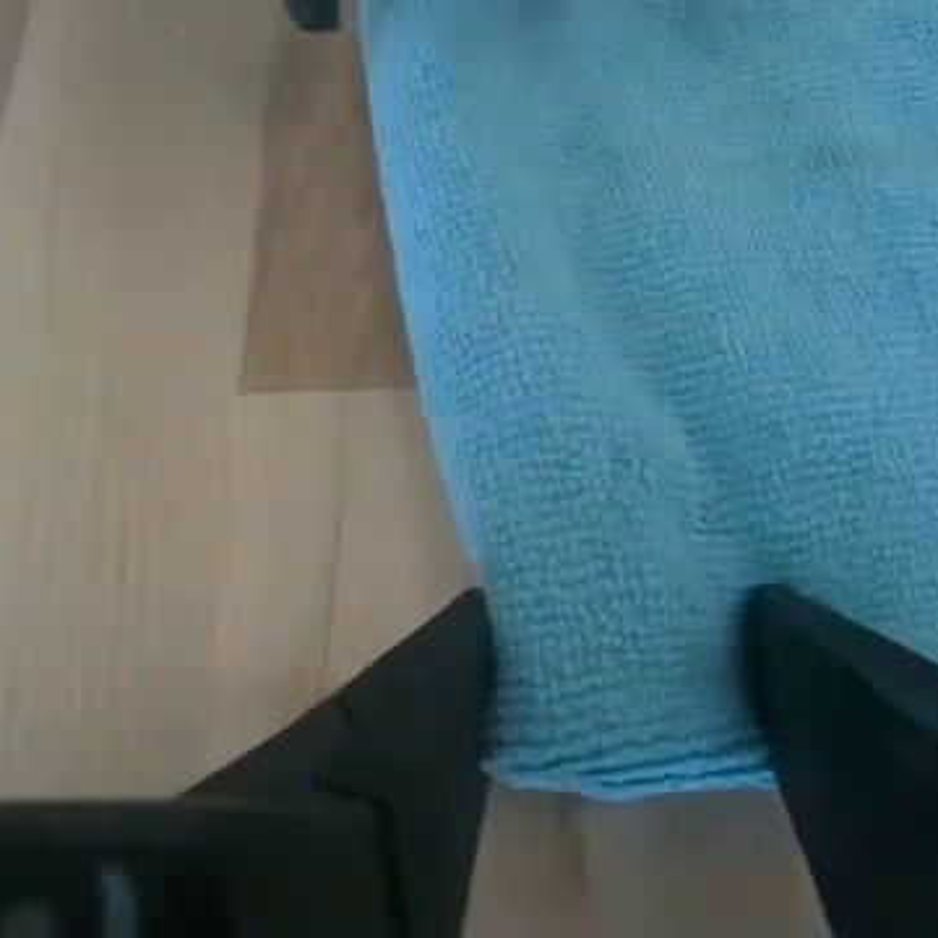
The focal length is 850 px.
The vertical component of the towel seen at column 889, row 272's offset from the gripper axis, in the wrist image, is 40 millimeters up.
In the photo, the towel seen at column 889, row 272 is found to the right of the gripper.
In the gripper's forward direction, the gap from the tips to the towel seen at column 889, row 272 measures 25 millimeters.
